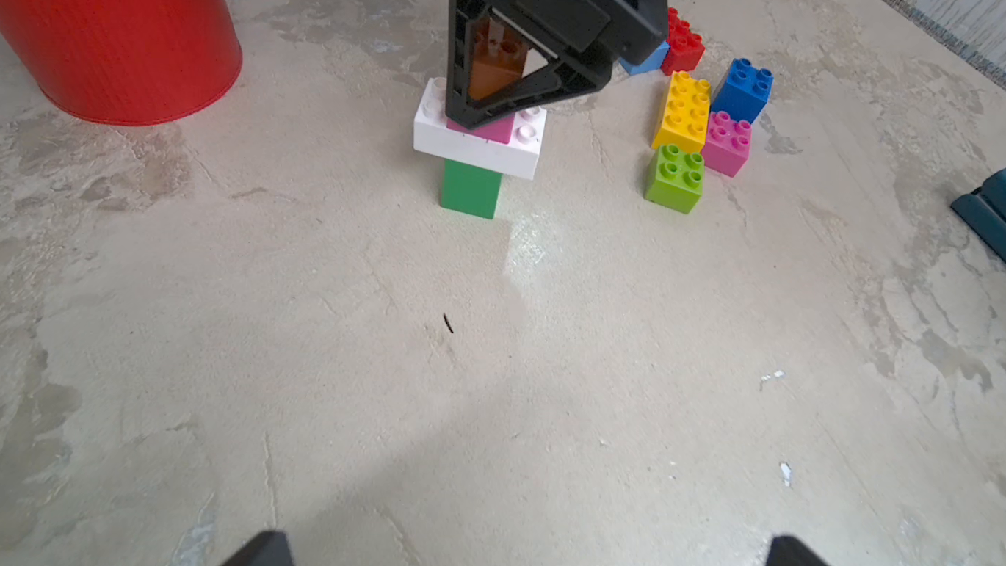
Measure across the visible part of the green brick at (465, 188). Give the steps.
Real size ~ 3.1 cm
Opposite edges: (442, 183), (498, 196)
Size in the image = sqrt((498 - 442)**2 + (196 - 183)**2) = 57 px
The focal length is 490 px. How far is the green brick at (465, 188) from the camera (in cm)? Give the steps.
Distance = focal length * real size / size in the image = 490 * 3.1 / 57 = 26.6 cm
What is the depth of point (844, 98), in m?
0.44
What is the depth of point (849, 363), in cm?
29.5
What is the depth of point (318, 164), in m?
0.28
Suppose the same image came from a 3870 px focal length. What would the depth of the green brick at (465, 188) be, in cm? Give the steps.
Distance = focal length * real size / size in the image = 3870 * 3.1 / 57 = 210.5 cm
